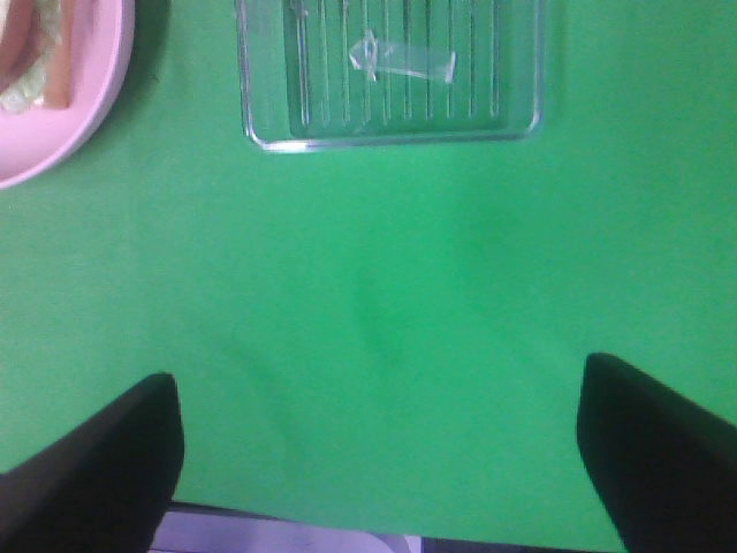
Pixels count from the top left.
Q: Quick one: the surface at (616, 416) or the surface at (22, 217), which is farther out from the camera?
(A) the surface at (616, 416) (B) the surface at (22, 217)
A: (B)
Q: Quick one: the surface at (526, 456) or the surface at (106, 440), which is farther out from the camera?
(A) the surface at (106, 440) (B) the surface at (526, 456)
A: (B)
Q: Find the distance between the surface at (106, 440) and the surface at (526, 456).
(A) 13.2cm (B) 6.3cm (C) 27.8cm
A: (C)
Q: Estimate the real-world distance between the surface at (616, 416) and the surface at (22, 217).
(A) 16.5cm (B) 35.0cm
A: (B)
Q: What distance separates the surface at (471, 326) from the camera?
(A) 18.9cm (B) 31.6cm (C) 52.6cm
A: (B)
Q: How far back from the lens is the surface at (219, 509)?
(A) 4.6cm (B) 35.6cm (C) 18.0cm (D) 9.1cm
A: (B)
